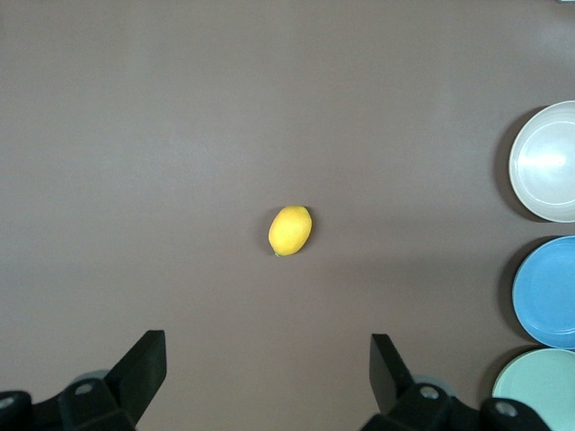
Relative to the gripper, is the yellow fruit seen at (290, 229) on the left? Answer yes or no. no
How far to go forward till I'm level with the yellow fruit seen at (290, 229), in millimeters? 389 mm from the fingertips.
